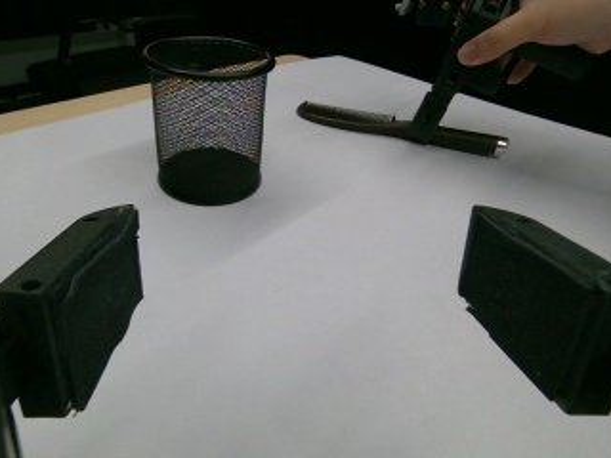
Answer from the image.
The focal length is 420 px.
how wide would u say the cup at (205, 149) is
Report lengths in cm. Around 7.4 cm across.
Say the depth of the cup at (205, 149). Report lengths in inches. The cup at (205, 149) sits about 11.2 in away.
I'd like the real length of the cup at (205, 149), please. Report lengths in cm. Maybe 12.8 cm.
